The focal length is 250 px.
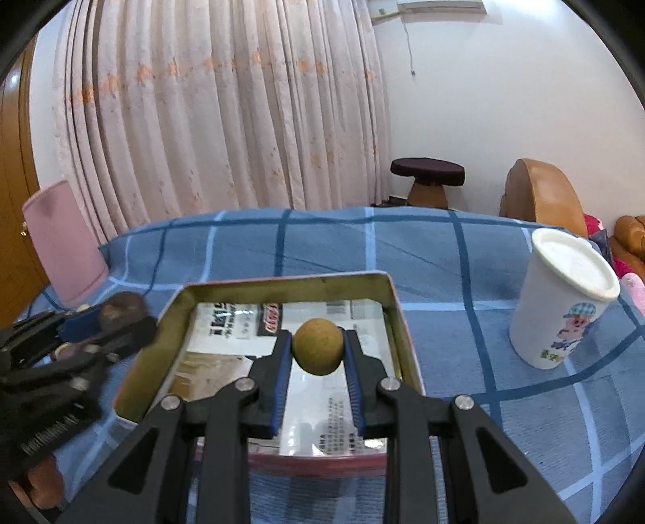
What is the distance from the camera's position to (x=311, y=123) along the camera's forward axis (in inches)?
55.46

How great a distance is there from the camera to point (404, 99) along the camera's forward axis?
179.5cm

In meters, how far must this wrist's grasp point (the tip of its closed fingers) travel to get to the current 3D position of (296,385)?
0.065

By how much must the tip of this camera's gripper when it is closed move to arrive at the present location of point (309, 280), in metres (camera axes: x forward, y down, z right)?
(0.085, -0.032, -0.006)

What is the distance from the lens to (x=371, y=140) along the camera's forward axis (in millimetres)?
1897

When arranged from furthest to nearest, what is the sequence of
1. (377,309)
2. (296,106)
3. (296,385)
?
(296,106) > (377,309) > (296,385)

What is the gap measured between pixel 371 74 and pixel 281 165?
1326 millimetres

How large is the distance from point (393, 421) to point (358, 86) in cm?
222.6

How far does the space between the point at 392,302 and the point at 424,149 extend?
240.5 centimetres

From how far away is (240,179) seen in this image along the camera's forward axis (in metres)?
1.219

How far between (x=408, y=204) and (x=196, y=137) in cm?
164.3

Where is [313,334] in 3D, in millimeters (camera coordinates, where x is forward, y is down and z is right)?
(109, 26, 0)

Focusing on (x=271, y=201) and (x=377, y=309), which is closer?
(x=377, y=309)

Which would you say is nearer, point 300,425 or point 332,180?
point 300,425

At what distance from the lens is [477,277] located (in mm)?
221

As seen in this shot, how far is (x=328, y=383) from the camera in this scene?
0.564 feet

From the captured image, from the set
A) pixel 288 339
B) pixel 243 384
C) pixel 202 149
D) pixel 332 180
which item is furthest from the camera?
pixel 332 180

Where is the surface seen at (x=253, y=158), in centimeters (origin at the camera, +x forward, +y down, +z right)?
(123.6, -65.4, -34.2)

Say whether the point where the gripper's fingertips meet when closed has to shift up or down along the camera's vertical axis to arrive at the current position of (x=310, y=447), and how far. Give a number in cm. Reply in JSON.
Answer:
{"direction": "down", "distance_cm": 7.3}

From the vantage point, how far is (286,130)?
1254mm

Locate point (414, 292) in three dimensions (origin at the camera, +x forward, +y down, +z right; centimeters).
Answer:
(23.6, 1.7, 10.1)

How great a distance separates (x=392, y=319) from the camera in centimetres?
20.7

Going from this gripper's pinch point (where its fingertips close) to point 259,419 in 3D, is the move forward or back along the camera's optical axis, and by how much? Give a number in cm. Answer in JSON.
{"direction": "back", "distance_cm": 6.4}

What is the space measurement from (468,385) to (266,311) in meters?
0.192

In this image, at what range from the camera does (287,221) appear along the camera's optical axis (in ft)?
0.985

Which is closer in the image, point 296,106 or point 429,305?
point 429,305

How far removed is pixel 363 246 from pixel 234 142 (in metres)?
1.164
